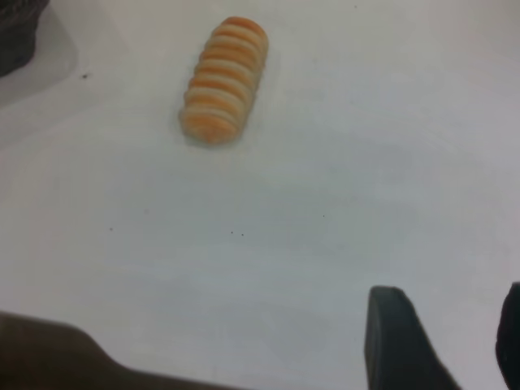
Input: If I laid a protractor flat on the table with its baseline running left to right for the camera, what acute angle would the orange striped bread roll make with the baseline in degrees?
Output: 75
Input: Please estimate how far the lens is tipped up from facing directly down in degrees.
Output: 27
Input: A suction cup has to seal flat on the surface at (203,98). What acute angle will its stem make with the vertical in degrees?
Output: 17
